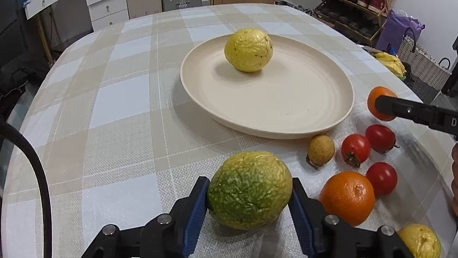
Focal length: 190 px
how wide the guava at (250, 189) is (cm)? 4.1 centimetres
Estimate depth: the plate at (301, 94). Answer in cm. 21.1 centimetres
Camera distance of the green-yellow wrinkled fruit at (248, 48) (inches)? 7.6 inches
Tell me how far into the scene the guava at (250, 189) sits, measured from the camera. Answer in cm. 9.3 centimetres
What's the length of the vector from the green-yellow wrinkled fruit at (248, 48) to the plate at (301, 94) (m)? 0.077 metres
